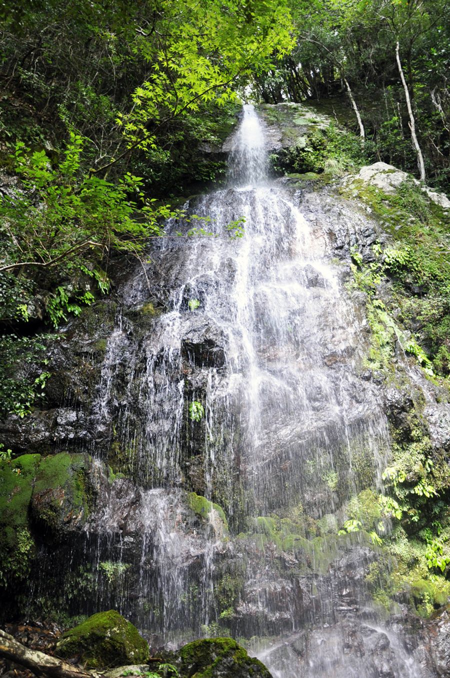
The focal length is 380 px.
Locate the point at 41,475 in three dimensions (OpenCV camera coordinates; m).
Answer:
(-2.75, 2.04, 5.68)

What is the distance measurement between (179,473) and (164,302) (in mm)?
3833

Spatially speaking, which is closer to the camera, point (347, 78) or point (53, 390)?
point (53, 390)

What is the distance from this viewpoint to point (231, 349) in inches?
301

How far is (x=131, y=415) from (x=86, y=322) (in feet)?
7.95

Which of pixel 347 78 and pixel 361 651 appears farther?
pixel 347 78

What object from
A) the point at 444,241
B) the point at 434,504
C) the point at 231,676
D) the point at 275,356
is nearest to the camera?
the point at 231,676

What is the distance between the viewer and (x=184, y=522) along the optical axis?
587 cm

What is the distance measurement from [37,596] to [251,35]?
907 centimetres

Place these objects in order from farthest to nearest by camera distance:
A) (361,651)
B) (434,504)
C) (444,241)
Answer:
(444,241), (434,504), (361,651)

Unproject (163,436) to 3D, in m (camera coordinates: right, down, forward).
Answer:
(-1.09, 1.72, 6.72)

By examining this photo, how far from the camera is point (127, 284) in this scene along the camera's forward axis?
9445mm

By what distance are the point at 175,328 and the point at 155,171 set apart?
724 centimetres

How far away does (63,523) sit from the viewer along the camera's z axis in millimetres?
5254

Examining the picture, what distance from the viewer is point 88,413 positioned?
267 inches

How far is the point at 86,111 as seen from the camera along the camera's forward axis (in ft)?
33.3

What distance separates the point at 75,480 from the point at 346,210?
359 inches

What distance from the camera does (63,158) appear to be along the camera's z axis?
9.53 metres

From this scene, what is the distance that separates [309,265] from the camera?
361 inches

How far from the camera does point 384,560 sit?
5.73 m

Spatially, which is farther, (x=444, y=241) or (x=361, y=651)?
(x=444, y=241)

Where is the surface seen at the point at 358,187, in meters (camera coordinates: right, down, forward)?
(3.95, -4.48, 11.22)

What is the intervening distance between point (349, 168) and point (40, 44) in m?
9.50
